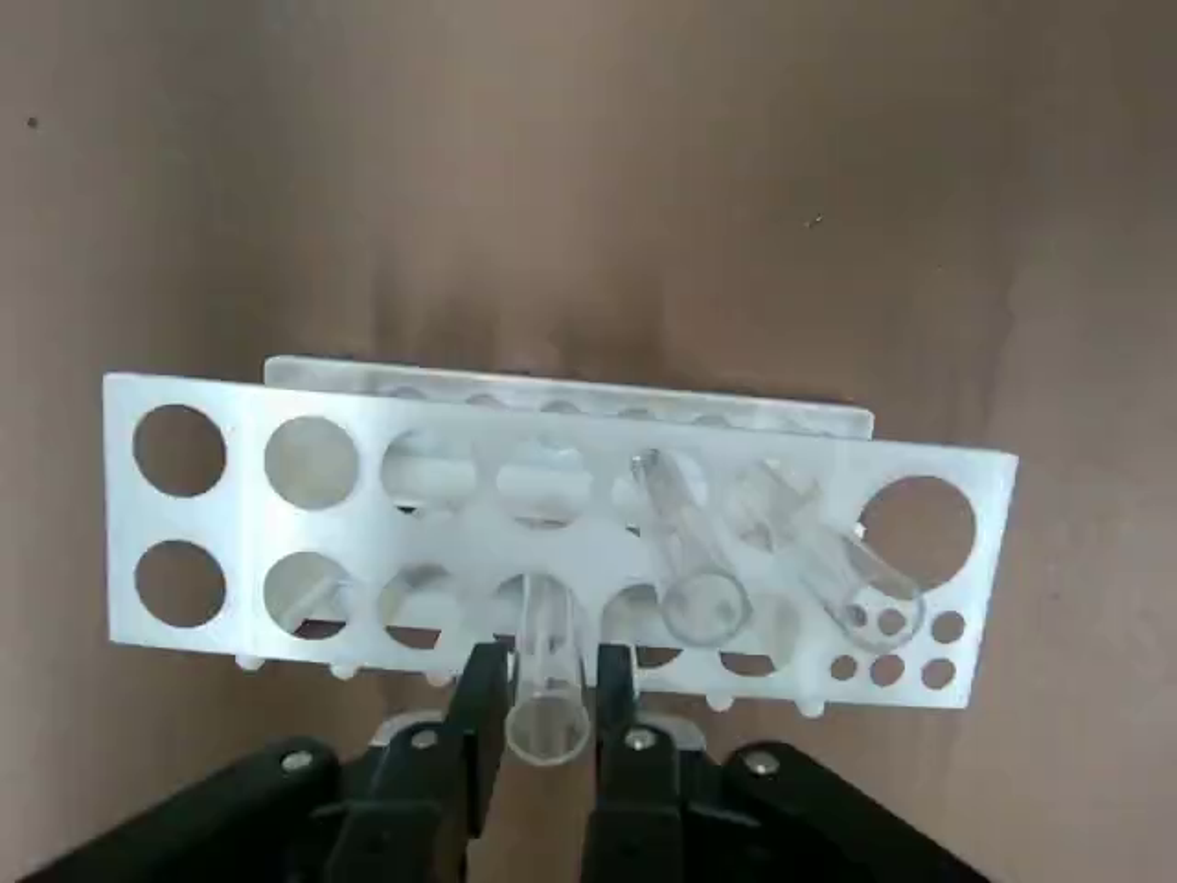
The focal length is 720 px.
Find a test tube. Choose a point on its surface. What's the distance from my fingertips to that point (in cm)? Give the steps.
Where the fingertips would meet: at (554, 683), depth ≈ 15.6 cm
Test tube: at (548, 725), depth ≈ 13.3 cm
Forward = object depth - fingertip depth = 13.3 - 15.6 = -2.3 cm
Right of the fingertips ≈ 0.0 cm
Down from the fingertips ≈ 0.1 cm
Total distance = √(forward² + right² + down²) = √((-2.3)² + 0.0² + 0.1²) = 2.3 cm
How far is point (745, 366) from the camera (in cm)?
26.4
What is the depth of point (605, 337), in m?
0.262
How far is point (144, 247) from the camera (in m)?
0.255
